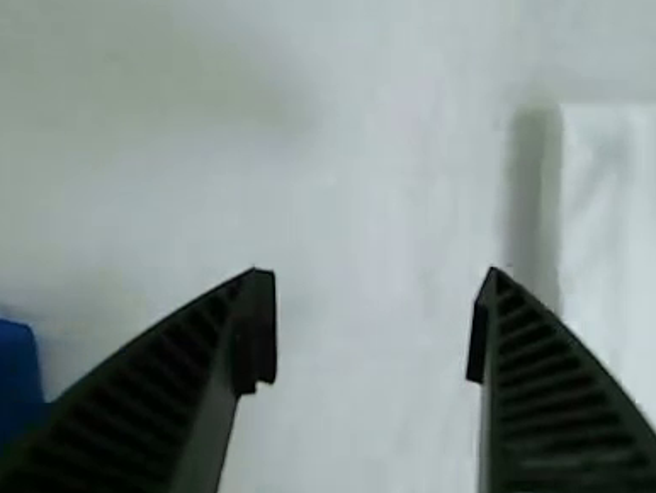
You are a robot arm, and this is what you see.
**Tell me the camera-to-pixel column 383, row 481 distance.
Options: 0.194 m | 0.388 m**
0.194 m

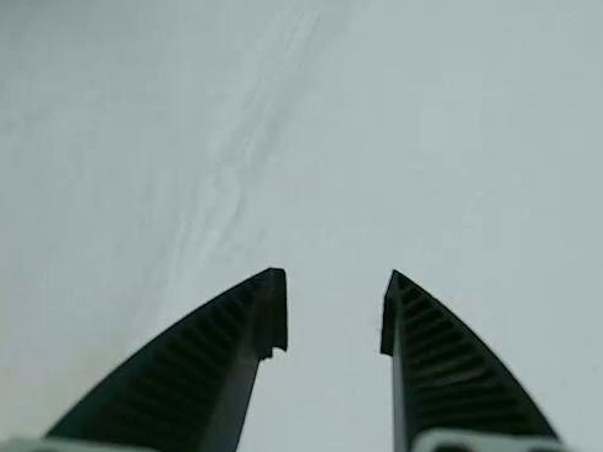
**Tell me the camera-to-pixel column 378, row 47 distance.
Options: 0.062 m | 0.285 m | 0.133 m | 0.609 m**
0.285 m

